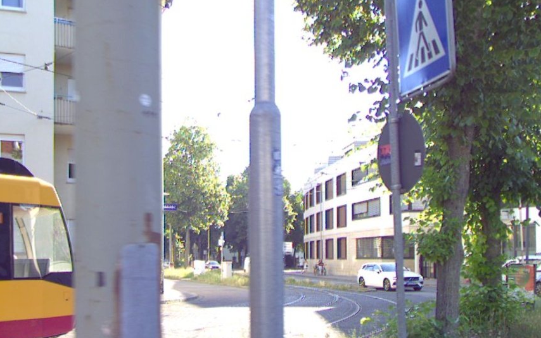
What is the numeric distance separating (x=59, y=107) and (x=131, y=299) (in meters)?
7.89

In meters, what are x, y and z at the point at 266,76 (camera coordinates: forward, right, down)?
(2.94, -0.03, -0.40)

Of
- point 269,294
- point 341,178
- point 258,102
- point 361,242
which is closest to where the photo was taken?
point 258,102

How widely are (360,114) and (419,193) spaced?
1504mm

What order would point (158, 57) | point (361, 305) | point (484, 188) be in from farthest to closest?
point (361, 305) > point (484, 188) > point (158, 57)

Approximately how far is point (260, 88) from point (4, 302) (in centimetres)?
840

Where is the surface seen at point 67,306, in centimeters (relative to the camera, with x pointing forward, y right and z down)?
(1078, -365, 236)

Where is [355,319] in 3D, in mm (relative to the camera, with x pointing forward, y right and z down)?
(16485, 2171, 3764)

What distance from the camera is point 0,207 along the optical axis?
996cm

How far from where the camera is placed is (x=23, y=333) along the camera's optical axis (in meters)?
9.91

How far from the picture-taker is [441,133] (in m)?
7.87

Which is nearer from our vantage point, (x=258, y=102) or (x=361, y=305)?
(x=258, y=102)

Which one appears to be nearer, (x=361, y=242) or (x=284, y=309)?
(x=284, y=309)

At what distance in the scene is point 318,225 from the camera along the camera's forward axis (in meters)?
72.3

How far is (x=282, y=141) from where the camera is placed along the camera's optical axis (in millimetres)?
2902

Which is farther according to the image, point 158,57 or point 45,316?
point 45,316

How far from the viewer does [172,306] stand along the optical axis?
2088 cm

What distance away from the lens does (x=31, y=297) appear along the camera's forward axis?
33.2 feet

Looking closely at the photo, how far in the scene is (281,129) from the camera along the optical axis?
296 cm

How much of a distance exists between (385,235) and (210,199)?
22.3m

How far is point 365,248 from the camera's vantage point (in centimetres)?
5716

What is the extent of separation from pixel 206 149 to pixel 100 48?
6933 centimetres

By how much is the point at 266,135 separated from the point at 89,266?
1.06 metres
